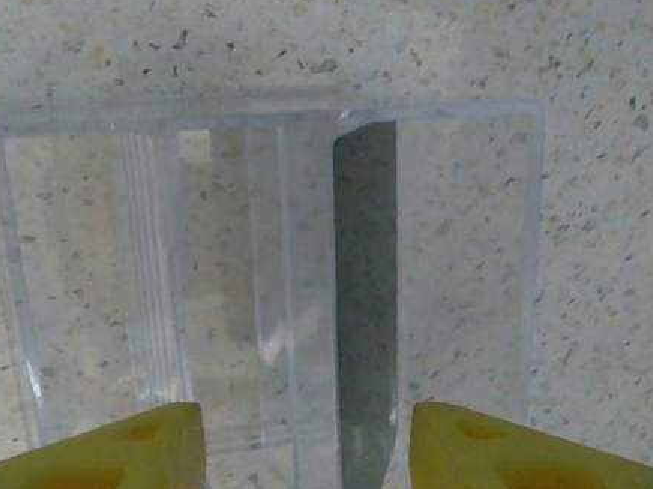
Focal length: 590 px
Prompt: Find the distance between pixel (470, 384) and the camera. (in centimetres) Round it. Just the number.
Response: 20

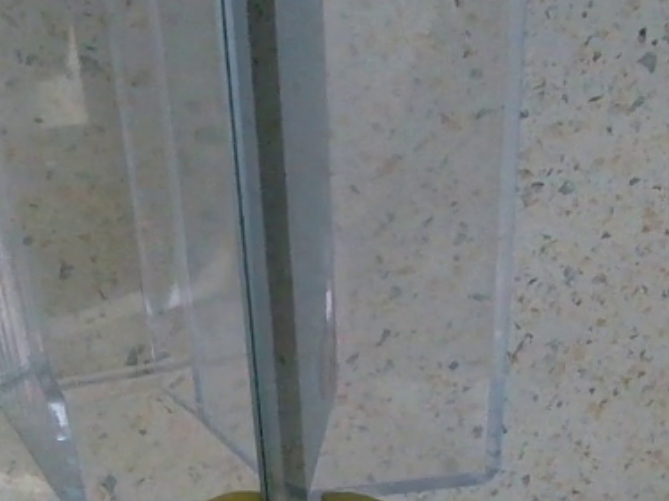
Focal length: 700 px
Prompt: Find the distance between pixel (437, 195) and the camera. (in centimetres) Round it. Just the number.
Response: 17

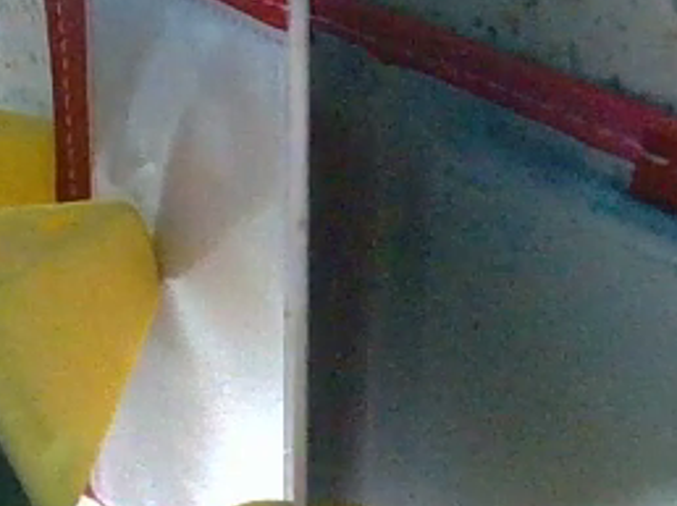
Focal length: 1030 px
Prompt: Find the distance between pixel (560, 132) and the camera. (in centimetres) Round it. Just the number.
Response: 9

